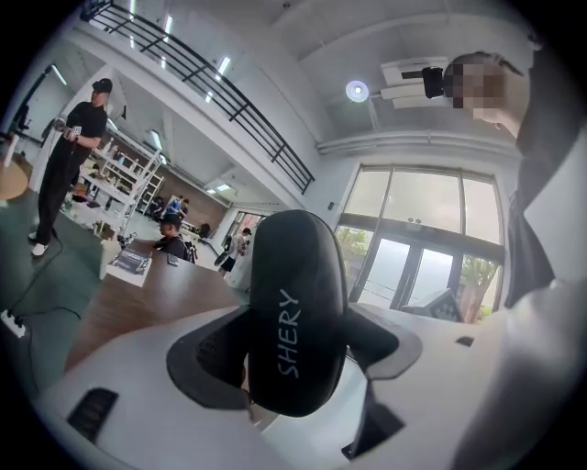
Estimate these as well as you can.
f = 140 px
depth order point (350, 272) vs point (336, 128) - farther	point (336, 128)
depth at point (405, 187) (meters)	2.58
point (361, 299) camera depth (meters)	2.30
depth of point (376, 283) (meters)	2.28
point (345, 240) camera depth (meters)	3.05
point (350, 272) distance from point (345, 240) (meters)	0.74
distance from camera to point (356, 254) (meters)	2.77
